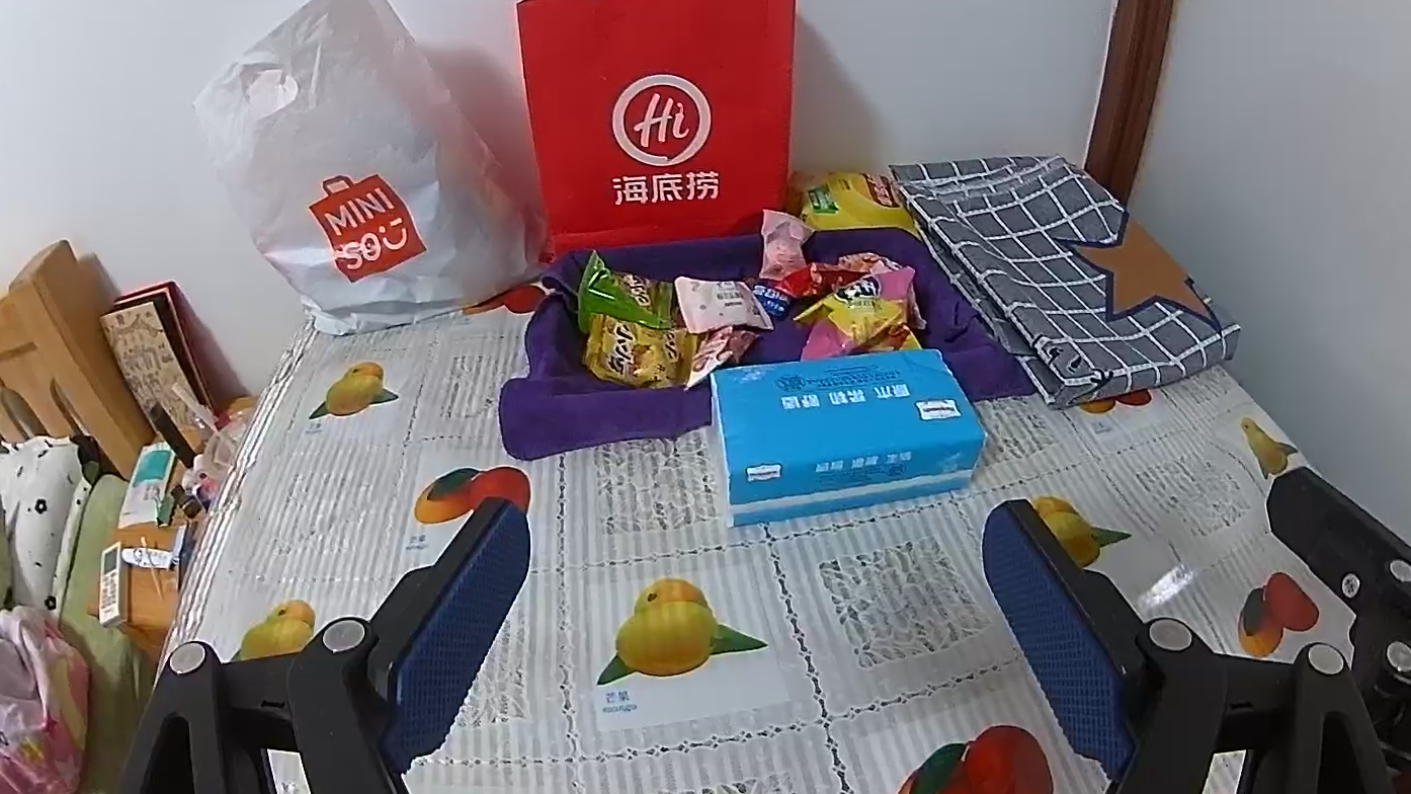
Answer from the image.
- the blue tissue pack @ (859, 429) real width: 0.093 m
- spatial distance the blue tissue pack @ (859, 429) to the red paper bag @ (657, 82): 0.332 m
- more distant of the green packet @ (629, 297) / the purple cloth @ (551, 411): the green packet
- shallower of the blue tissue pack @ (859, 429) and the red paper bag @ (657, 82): the blue tissue pack
